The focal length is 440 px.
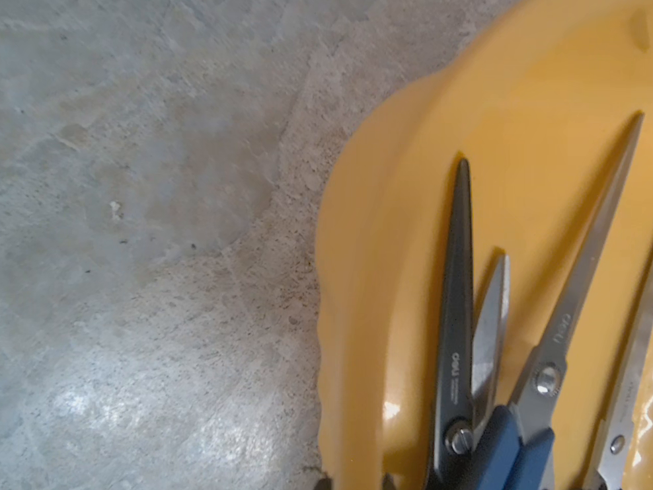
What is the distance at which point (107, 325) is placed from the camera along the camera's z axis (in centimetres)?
13.1

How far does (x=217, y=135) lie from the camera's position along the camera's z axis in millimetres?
128

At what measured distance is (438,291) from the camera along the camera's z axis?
0.135m

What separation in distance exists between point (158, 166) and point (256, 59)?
0.128 feet

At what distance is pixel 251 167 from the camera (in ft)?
0.431

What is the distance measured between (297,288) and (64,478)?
0.083m

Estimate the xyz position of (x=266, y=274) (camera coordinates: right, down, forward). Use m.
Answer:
(-0.018, 0.008, 0.137)

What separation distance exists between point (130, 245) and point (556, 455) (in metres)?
0.158

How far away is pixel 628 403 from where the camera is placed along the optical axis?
0.161 metres

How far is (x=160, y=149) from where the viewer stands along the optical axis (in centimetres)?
12.6

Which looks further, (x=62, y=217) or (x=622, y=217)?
(x=622, y=217)

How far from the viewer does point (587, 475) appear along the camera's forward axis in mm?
160

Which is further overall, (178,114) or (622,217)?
(622,217)

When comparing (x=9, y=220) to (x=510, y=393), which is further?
(x=510, y=393)

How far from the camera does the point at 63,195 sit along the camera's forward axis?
4.87 inches

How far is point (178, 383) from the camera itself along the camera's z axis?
138 millimetres

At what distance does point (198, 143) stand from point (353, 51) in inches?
2.03

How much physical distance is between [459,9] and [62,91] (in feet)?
0.377

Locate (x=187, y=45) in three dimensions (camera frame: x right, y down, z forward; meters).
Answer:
(-0.037, -0.051, 0.123)

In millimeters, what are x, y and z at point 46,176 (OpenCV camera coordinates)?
(-72, -17, 122)

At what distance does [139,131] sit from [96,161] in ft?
0.043
